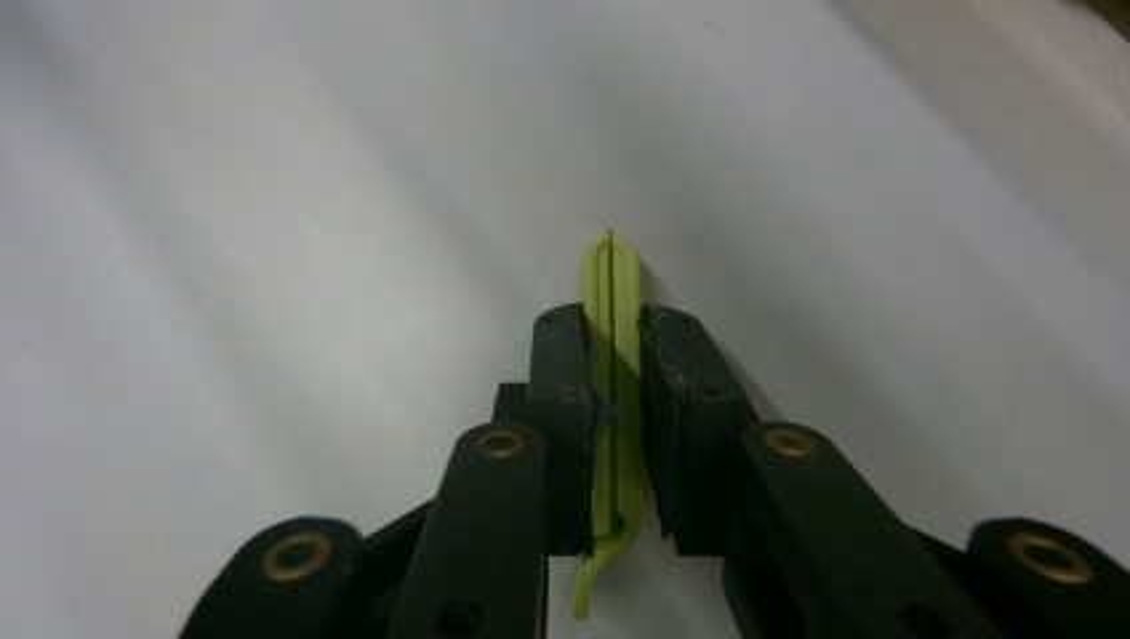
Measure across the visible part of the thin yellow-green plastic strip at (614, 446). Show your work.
Actual span ≈ 4.8 cm
Edge pixels: (611, 563), (620, 241)
Span in pixels = √((620 - 611)² + (563 - 241)²) = 322 px
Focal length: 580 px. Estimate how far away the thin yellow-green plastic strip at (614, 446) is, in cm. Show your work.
Depth = focal length · actual span / span in pixels = 580 · 4.8 / 322 = 8.6 cm
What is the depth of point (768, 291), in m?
0.12
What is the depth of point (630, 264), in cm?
9.0
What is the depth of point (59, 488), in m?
0.11
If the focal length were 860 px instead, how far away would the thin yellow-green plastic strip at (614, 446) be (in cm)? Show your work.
Depth = focal length · actual span / span in pixels = 860 · 4.8 / 322 = 12.8 cm
